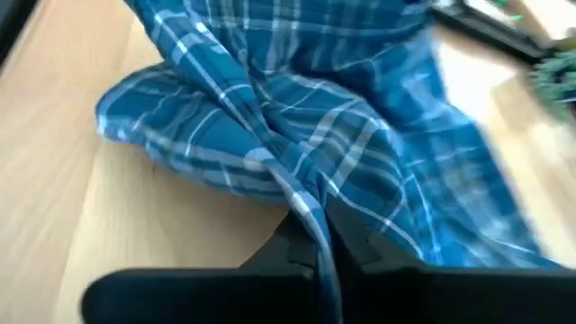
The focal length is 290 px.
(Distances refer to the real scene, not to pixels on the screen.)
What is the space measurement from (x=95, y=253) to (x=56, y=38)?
0.423 feet

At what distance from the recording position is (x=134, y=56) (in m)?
0.183

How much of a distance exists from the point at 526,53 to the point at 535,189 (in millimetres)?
311

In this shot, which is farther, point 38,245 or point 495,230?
point 495,230

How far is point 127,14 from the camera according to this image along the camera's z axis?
197mm

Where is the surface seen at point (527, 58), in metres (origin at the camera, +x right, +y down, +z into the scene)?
(0.412, -0.177, 0.496)

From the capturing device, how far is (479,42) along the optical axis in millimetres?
460

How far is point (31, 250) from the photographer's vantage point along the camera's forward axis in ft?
0.384

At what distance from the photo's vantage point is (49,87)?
152mm

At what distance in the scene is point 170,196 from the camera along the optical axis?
0.493 feet

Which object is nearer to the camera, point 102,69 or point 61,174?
point 61,174

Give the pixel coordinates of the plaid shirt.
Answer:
(297, 135)

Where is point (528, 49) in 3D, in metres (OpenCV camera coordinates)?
(0.408, -0.191, 0.489)

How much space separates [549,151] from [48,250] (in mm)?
507

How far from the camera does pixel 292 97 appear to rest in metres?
0.188

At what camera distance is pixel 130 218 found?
13.8cm

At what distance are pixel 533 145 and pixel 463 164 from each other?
0.226 meters

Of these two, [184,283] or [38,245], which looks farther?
[38,245]
